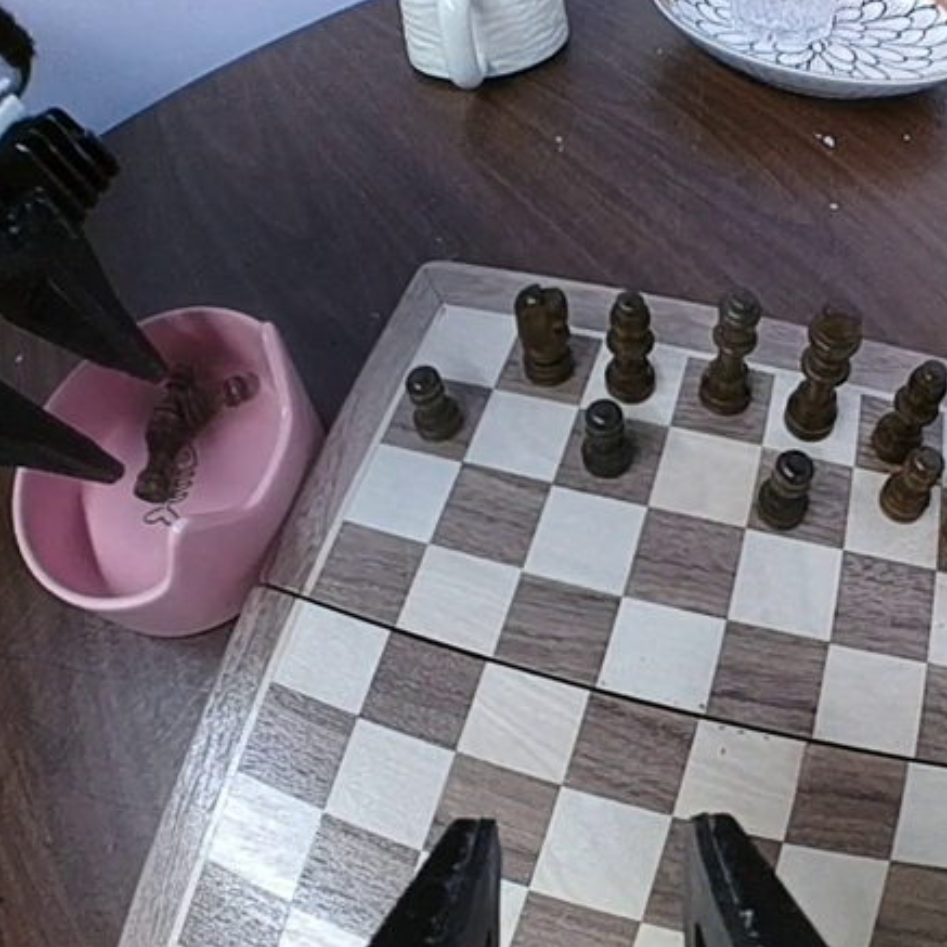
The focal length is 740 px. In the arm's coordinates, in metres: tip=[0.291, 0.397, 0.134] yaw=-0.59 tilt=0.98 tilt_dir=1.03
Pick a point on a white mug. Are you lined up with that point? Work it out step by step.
White mug: pixel (480, 3)
Spot straight below the gripper: (617, 863)
Offset right in the picture ≈ -0.057 m
Offset up in the picture ≈ 0.394 m
Picture right, in the arm's axes = (cos(yaw), sin(yaw)) = (cos(-0.59), sin(-0.59)) = (0.831, -0.556)
Picture up, in the arm's axes = (-sin(yaw), cos(yaw)) = (0.556, 0.831)
Move = offset right × picture right + offset up × picture up = -0.057 × (0.831, -0.556) + 0.394 × (0.556, 0.831) = (0.172, 0.359) m
New position = tip + move = (0.291, 0.397) + (0.172, 0.359) = (0.463, 0.756) m
Length of the move = √(0.172² + 0.359²) = 0.398 m
Lined up (within 0.02 m)? 0.398 ≥ 0.02, so no
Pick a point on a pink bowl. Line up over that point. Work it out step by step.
Pink bowl: pixel (172, 571)
Spot straight below the gripper: (617, 863)
Offset right in the picture ≈ -0.128 m
Offset up in the picture ≈ 0.074 m
Picture right, in the arm's axes = (cos(yaw), sin(yaw)) = (cos(-0.59), sin(-0.59)) = (0.831, -0.556)
Picture up, in the arm's axes = (-sin(yaw), cos(yaw)) = (0.556, 0.831)
Move = offset right × picture right + offset up × picture up = -0.128 × (0.831, -0.556) + 0.074 × (0.556, 0.831) = (-0.065, 0.133) m
New position = tip + move = (0.291, 0.397) + (-0.065, 0.133) = (0.226, 0.530) m
Length of the move = √((-0.065)² + 0.133²) = 0.148 m
Lined up before the move (within 0.02 m)? 0.148 ≥ 0.02, so no
